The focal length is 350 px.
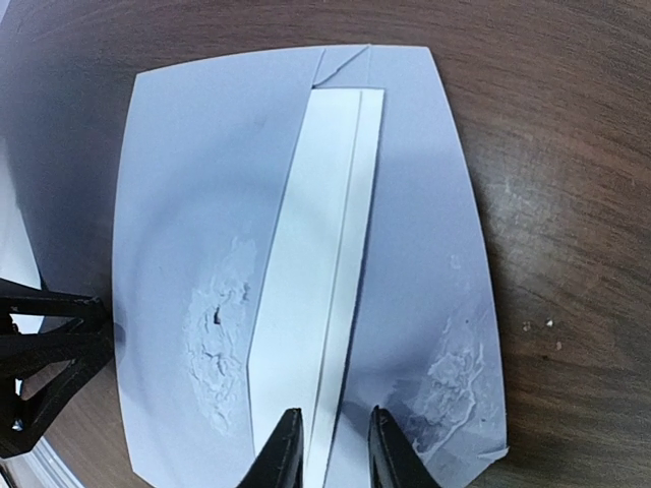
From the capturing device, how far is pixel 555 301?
0.263ft

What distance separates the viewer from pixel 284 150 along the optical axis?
10.6 cm

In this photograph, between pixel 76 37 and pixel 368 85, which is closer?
pixel 368 85

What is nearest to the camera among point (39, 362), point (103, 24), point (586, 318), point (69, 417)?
point (586, 318)

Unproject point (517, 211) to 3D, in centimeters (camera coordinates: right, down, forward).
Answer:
(5.0, -0.8, 8.3)

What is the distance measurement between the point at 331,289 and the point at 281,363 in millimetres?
32

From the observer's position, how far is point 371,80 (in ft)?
0.312

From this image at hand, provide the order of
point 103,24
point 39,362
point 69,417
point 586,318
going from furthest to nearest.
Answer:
point 69,417
point 103,24
point 39,362
point 586,318

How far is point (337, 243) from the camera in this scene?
100mm

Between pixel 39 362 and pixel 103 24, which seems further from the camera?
pixel 103 24

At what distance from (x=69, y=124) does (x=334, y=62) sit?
169 mm

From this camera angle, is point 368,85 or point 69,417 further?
point 69,417

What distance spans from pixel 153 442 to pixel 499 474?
0.527 ft

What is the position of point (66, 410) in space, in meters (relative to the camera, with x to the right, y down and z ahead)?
(-0.196, 0.125, 0.183)

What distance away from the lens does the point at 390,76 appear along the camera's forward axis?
0.305ft

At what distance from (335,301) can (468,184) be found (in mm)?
51

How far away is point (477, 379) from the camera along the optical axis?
0.087m

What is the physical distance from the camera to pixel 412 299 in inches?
3.67

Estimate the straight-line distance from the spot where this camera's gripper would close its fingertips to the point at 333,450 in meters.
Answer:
0.020

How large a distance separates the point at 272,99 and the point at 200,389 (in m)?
0.114

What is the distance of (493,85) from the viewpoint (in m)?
0.083

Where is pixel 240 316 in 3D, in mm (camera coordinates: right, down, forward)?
(-31, 26, 114)

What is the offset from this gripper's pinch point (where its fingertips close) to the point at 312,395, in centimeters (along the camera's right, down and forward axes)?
(-0.7, -0.4, 1.3)

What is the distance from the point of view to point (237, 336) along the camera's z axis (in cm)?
11.5

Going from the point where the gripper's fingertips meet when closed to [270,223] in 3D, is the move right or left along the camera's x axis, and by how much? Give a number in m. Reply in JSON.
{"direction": "left", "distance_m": 0.021}

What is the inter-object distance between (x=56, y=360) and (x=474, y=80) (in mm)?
181

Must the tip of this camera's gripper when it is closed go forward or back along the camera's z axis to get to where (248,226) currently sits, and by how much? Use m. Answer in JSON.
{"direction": "forward", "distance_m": 0.020}
